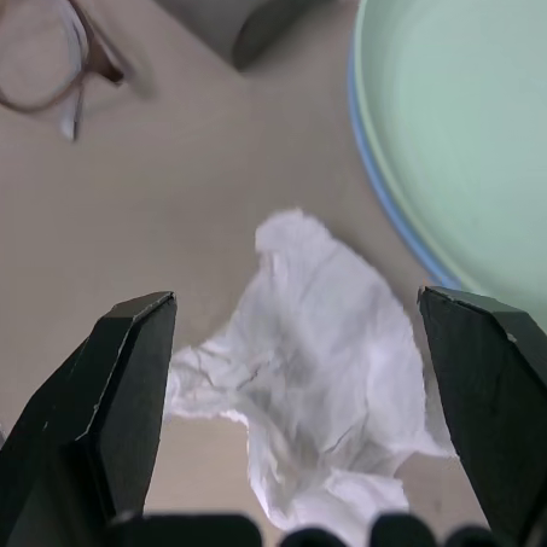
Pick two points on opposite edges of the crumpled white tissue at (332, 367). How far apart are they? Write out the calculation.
Physical size ≈ 6.3 cm
Edge pixels: (247, 454), (399, 301)
Size in the image = √((399 - 247)² + (454 - 301)²) = 216 px
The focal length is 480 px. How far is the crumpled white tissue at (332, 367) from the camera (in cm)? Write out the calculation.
Distance from the camera = focal length · physical size / size in the image = 480 · 6.3 / 216 = 14.0 cm
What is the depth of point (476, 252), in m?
0.158
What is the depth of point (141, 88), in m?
0.172
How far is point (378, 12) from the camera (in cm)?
17.2
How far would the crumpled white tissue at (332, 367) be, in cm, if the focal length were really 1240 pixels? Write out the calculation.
Distance from the camera = focal length · physical size / size in the image = 1240 · 6.3 / 216 = 36.2 cm
